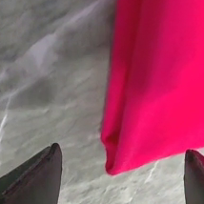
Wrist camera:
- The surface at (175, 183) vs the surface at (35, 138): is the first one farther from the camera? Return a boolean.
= True
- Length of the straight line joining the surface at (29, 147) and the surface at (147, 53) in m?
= 0.07
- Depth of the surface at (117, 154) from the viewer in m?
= 0.19
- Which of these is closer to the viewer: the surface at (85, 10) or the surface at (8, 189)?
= surface at (8, 189)
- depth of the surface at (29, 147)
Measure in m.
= 0.18
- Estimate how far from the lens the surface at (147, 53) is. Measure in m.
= 0.16
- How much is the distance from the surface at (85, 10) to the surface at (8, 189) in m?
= 0.07
